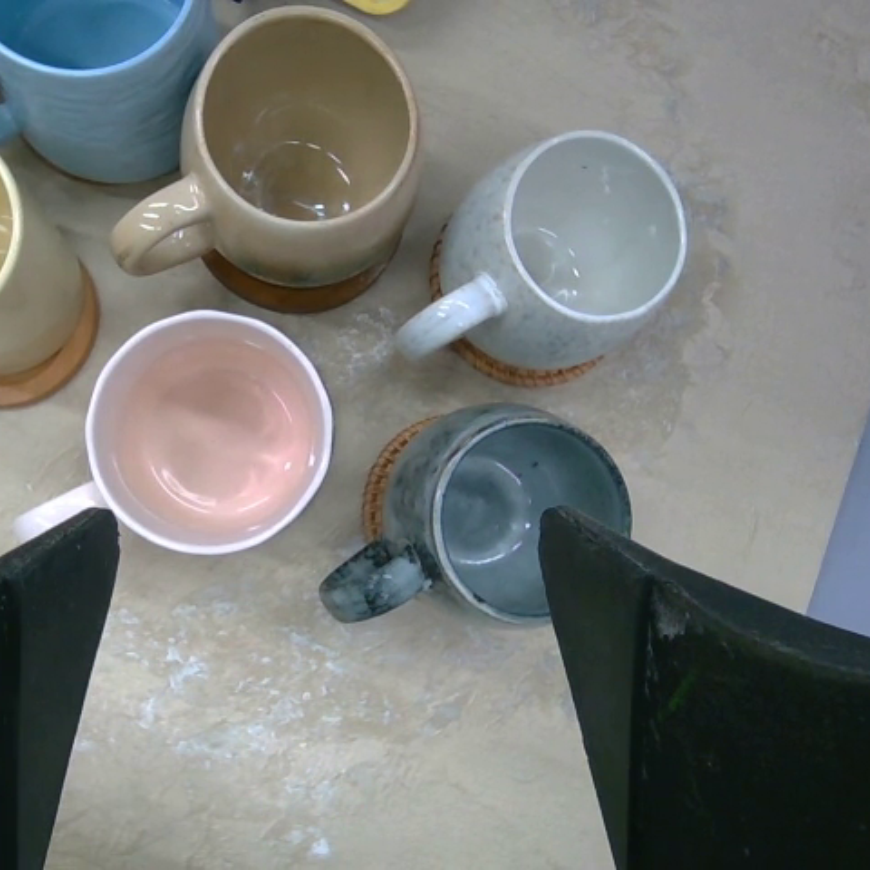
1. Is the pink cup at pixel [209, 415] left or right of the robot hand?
I'm going with left.
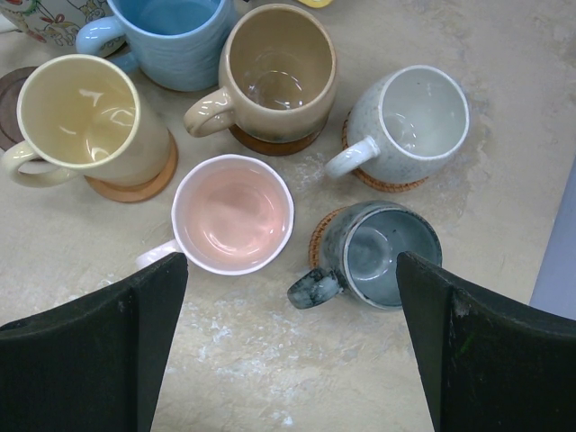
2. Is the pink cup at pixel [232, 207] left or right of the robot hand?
I'm going with left.
